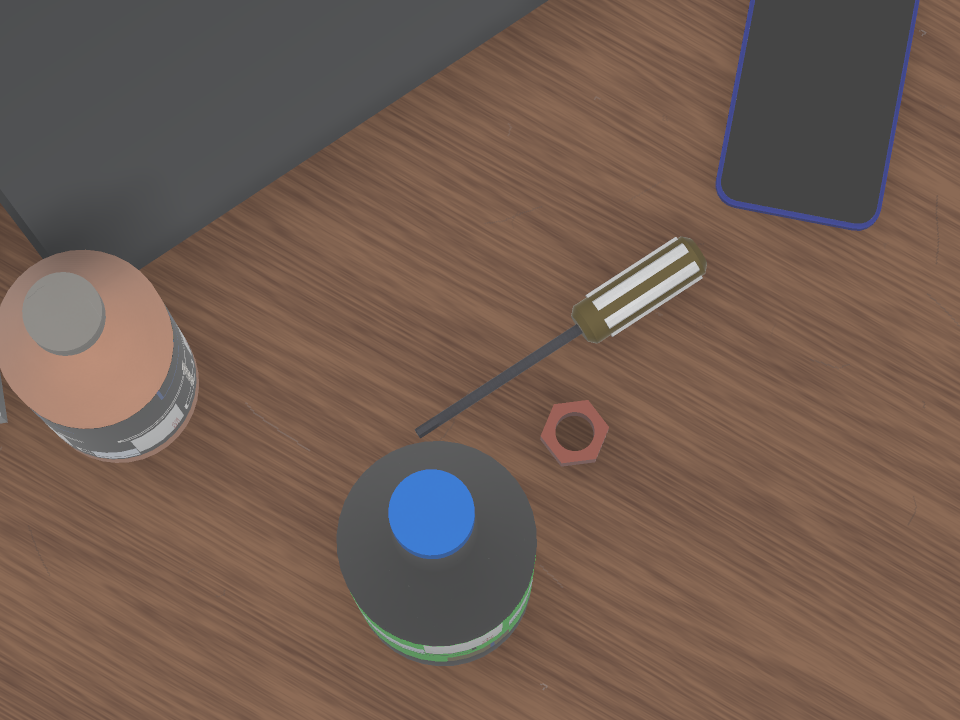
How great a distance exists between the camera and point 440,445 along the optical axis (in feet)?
4.513

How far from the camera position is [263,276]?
62.14 inches

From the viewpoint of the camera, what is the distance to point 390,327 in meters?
1.575

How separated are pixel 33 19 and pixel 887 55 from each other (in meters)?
0.548

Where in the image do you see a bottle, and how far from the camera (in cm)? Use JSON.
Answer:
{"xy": [438, 551], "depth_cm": 126.0}

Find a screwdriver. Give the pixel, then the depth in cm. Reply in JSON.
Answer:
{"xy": [605, 311], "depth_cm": 155.6}

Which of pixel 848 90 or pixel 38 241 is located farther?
pixel 848 90

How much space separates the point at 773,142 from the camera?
5.174 ft

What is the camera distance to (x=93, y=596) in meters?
1.560

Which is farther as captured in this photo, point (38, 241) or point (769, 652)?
point (769, 652)

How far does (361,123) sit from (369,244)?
2.11 inches

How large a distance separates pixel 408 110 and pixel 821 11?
0.185m

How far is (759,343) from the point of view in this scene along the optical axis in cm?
157.4

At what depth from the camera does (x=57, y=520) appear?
1.564 m

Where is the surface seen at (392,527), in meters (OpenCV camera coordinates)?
(-0.030, 0.058, 1.262)

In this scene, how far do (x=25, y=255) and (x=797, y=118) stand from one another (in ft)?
1.117

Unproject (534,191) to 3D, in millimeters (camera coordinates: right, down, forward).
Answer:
(24, -73, 1583)

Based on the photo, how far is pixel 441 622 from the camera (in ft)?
4.456
